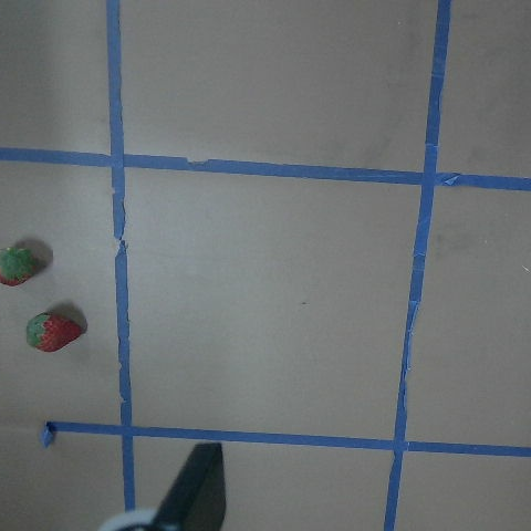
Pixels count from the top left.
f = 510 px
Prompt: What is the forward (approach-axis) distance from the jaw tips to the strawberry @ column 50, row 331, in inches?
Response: About 9.4 inches along the axis.

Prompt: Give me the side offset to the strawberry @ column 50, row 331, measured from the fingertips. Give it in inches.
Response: Approximately 9.5 inches left.

